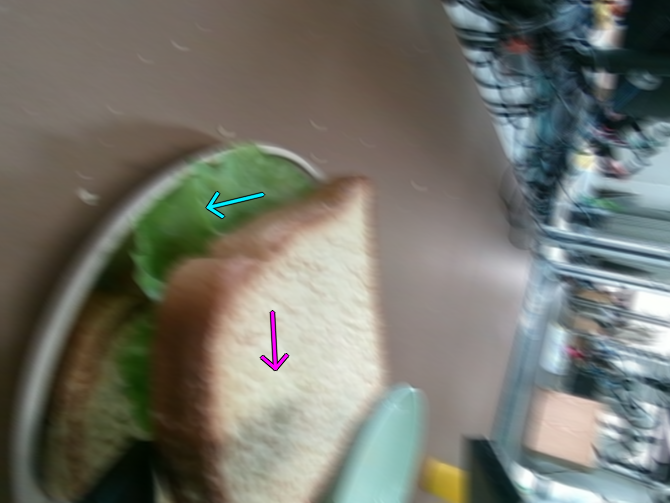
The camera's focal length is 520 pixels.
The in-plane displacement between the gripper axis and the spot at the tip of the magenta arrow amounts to 1 centimeter left and 3 centimeters up.
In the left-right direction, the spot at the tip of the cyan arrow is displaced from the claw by 4 centimeters left.
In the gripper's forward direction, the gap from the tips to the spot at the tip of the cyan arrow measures 3 centimeters.
